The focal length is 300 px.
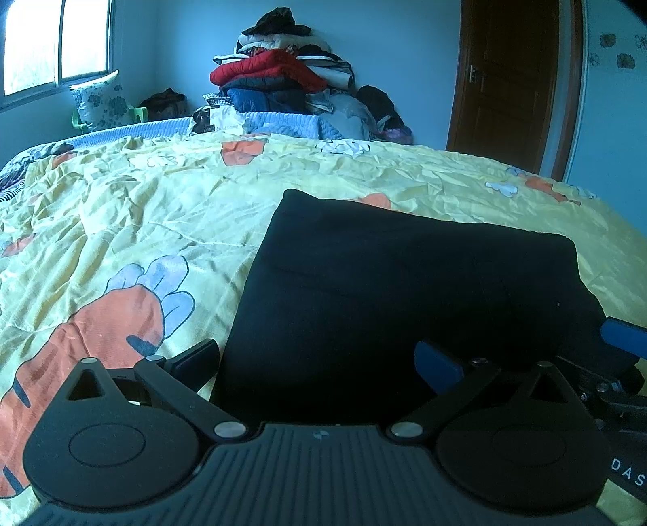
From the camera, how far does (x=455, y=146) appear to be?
2.056m

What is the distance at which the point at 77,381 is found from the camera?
0.214ft

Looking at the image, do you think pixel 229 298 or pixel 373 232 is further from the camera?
pixel 373 232

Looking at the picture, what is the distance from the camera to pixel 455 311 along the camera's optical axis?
0.156m

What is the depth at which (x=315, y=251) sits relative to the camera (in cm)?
19.4

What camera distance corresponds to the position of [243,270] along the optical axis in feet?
0.661

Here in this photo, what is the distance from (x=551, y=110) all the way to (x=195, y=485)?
2.817 metres

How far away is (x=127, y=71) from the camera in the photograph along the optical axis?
66.65 inches

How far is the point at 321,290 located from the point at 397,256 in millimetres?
57

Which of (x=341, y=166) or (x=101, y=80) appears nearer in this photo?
(x=341, y=166)

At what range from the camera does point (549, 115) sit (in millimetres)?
1665

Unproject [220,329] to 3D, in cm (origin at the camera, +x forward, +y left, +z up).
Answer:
(15.8, 5.6, -3.3)

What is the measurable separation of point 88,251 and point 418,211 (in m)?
0.333

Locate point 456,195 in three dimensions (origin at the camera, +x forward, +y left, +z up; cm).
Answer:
(35.4, -17.7, 9.7)

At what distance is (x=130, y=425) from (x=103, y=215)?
30.6cm

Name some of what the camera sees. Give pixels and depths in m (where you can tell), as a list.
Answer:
- pillow [101, 101]: 1.377 m
- window [53, 45]
- black pants [404, 283]: 0.171 m
- brown door [514, 81]: 1.614 m
- yellow bedspread [142, 211]: 0.287 m

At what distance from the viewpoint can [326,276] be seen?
0.579 feet

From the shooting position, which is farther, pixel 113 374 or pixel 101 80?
pixel 101 80
